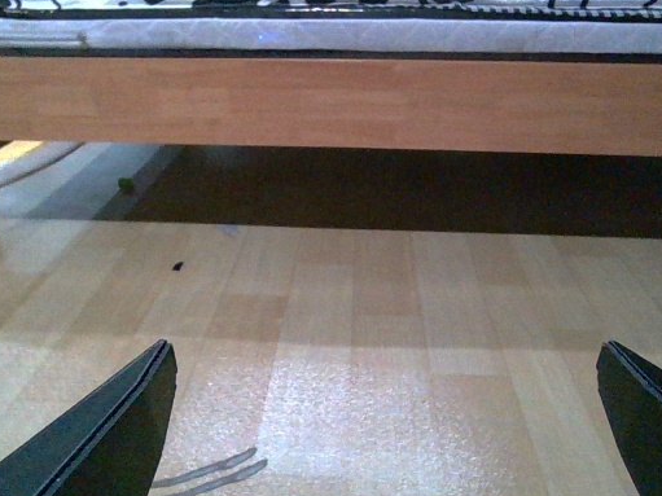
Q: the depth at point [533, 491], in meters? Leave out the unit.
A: 0.648
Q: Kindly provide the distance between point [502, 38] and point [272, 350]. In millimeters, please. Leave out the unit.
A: 696
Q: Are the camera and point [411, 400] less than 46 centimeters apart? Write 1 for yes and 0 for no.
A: 0
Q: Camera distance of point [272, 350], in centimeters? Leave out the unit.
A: 89.4
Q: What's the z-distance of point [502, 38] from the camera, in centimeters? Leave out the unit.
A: 92.8
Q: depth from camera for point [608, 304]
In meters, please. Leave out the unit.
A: 0.982
